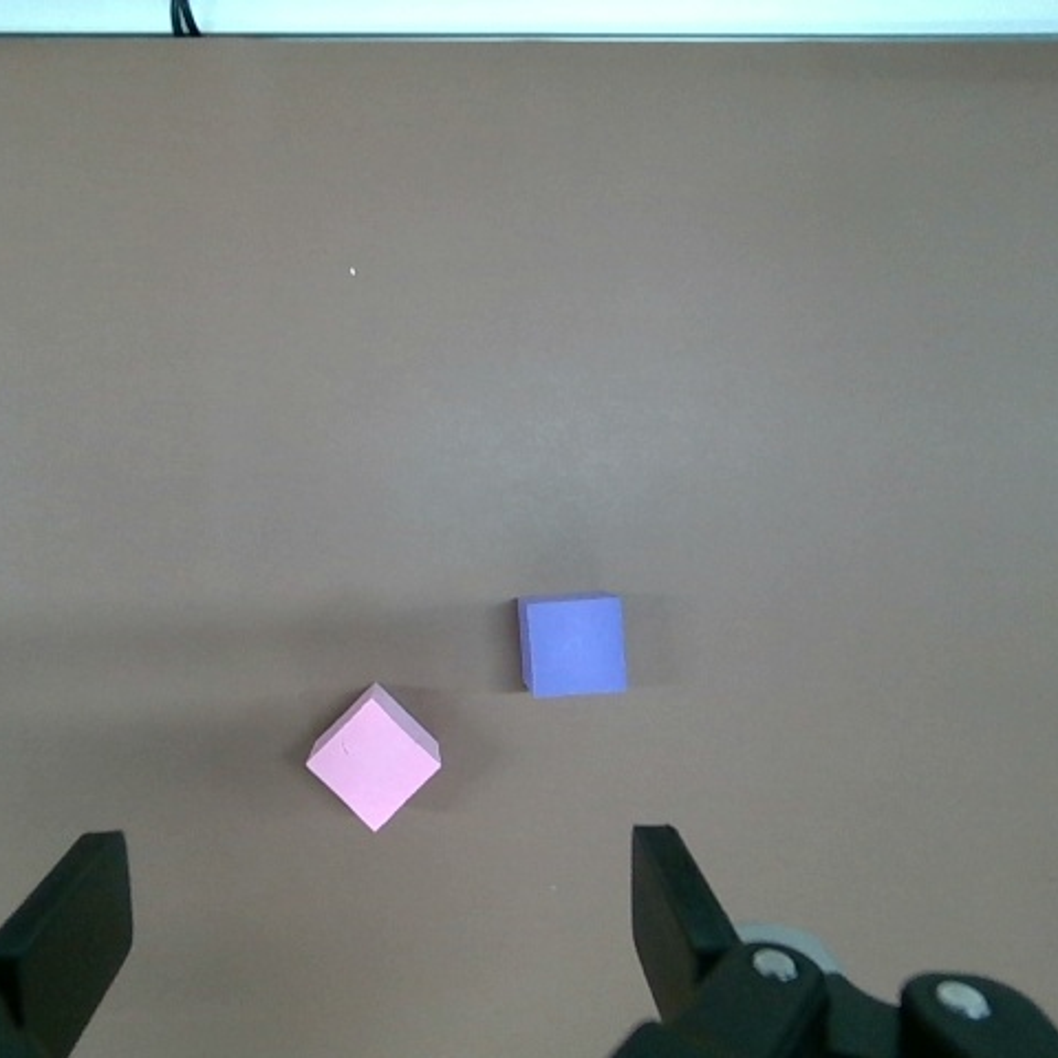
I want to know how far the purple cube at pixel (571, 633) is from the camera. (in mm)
Depth: 533 millimetres.
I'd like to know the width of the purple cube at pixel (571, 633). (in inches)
Around 2.4 inches across.
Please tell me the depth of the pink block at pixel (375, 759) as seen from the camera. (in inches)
Roughly 21.1 inches.
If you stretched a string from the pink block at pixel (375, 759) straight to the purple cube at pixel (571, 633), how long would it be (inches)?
Roughly 5.7 inches.
